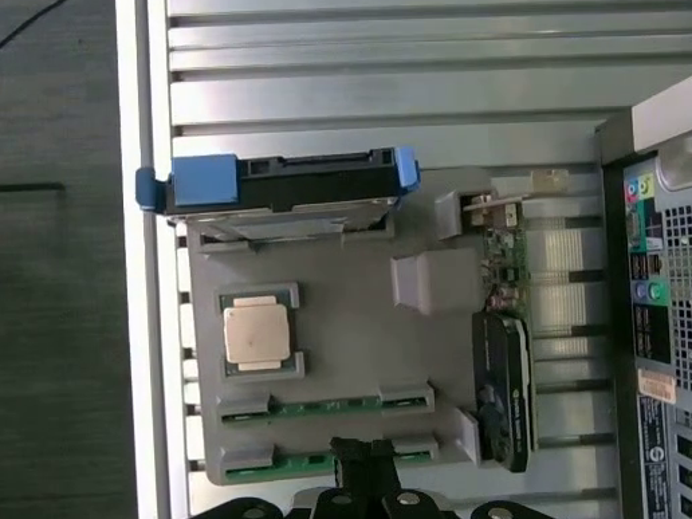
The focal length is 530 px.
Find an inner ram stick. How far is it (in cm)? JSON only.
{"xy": [325, 402], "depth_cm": 36.2}
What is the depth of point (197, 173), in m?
0.220
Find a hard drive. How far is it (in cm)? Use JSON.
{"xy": [284, 184], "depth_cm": 22.5}
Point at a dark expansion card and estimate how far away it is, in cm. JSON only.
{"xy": [504, 384], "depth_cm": 30.4}
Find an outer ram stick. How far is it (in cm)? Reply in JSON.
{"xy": [307, 463], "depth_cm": 35.4}
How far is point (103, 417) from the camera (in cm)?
119.3
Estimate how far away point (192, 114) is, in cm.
38.1
